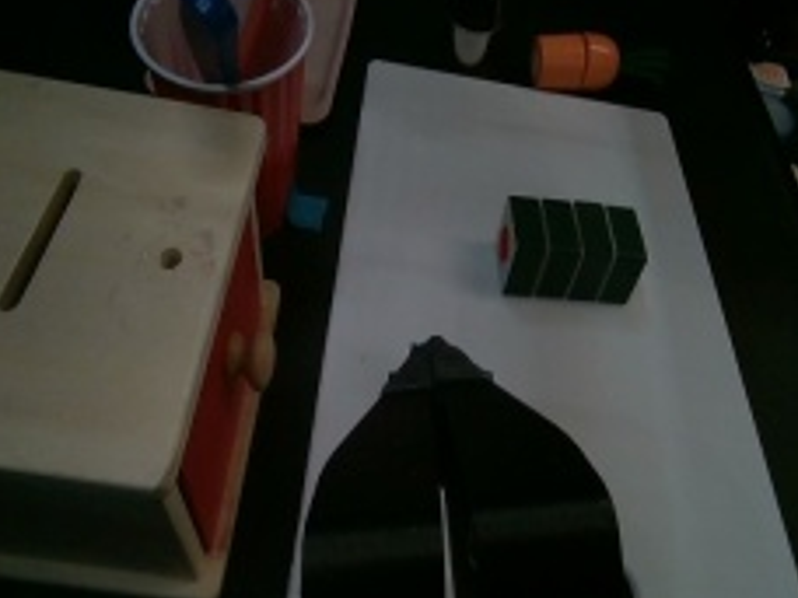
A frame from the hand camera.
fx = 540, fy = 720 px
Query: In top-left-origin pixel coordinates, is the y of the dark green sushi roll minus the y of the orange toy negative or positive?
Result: positive
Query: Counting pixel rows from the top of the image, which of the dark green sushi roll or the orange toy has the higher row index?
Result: the dark green sushi roll
